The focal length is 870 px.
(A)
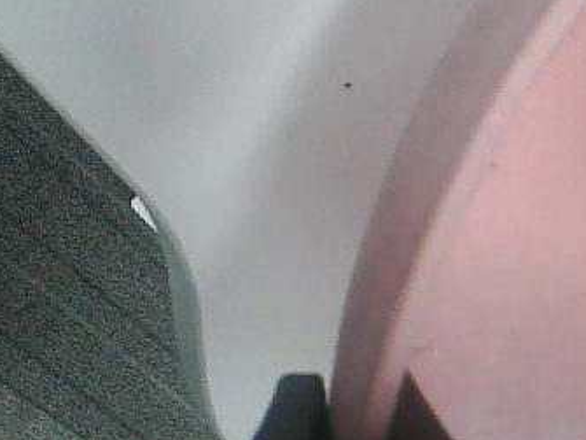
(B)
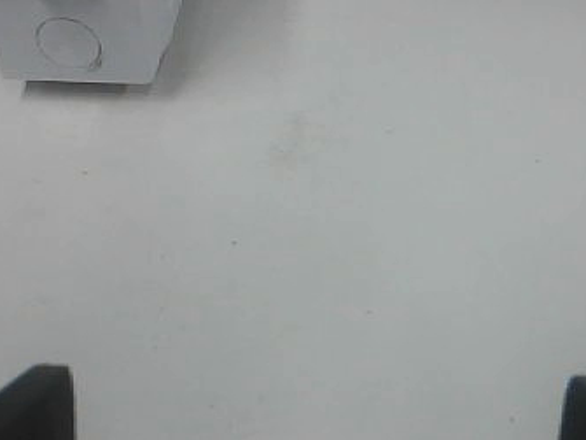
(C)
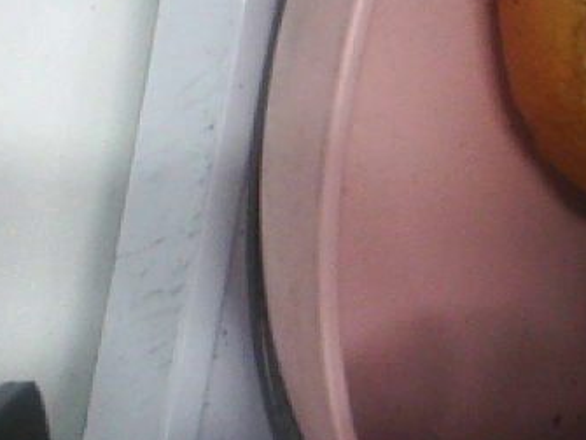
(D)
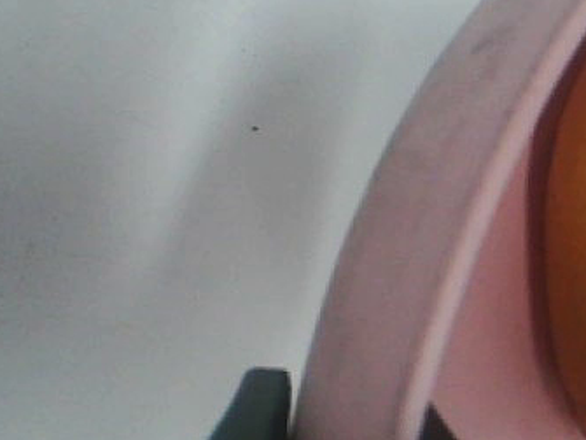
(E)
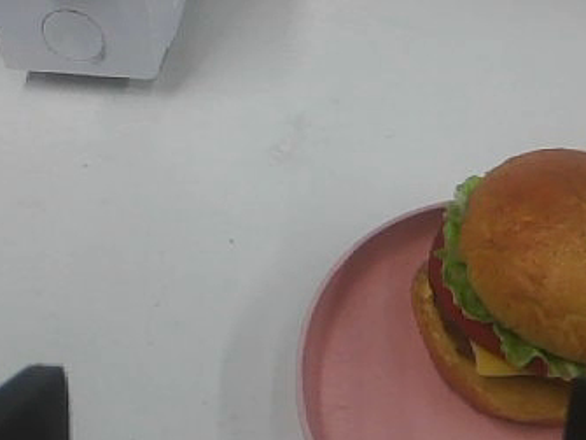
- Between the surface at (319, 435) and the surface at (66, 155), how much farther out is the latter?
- 130mm
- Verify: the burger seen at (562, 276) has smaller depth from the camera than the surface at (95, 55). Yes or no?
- yes
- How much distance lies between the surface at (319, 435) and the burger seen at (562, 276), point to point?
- 122mm
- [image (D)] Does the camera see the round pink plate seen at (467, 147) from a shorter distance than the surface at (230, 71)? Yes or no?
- yes
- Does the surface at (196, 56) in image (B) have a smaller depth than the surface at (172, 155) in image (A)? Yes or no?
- no
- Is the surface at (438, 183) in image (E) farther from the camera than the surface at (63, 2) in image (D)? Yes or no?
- yes
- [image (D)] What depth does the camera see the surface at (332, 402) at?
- 90mm
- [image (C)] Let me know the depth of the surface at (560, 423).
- 212mm
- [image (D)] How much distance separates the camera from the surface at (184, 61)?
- 224mm
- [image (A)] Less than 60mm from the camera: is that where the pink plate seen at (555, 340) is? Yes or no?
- no
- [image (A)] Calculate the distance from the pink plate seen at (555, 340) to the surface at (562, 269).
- 12mm
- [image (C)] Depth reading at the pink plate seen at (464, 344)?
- 191mm
